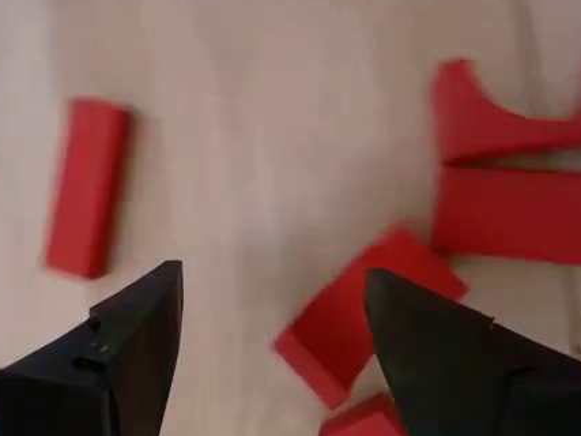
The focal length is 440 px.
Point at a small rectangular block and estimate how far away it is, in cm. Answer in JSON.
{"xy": [98, 119], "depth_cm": 18.1}
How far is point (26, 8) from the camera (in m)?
0.209
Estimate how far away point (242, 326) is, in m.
0.182
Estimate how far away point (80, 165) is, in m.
0.185
